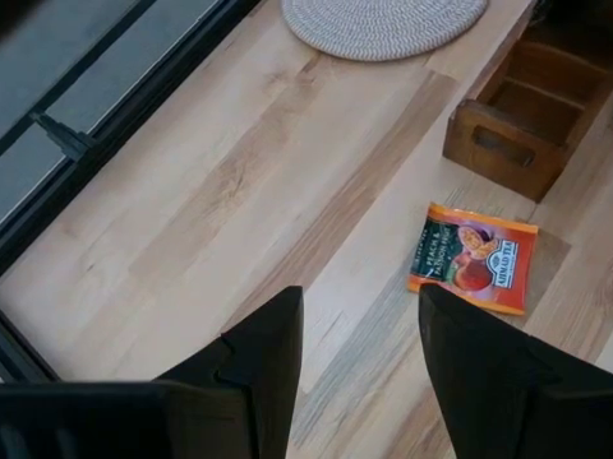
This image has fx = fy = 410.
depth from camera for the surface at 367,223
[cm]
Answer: It's roughly 30.4 centimeters from the lens.
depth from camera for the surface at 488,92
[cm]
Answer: It's roughly 29.7 centimeters from the lens.
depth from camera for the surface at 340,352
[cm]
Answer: It's roughly 27.4 centimeters from the lens.
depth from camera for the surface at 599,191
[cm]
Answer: It's roughly 27.7 centimeters from the lens.
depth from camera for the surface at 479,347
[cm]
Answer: It's roughly 7.0 centimeters from the lens.
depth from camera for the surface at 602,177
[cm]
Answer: It's roughly 28.0 centimeters from the lens.
